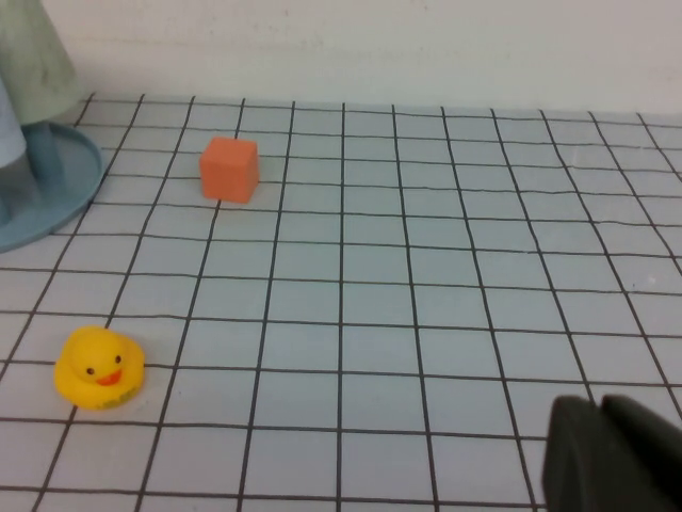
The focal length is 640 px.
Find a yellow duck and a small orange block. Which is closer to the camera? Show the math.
Yellow duck: at (100, 363), depth ≈ 32.1 cm
Small orange block: at (228, 162), depth ≈ 45.9 cm
Compare the depths: 32.1 < 45.9
Answer: yellow duck
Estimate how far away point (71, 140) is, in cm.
52.9
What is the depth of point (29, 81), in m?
0.425
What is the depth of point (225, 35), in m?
0.560
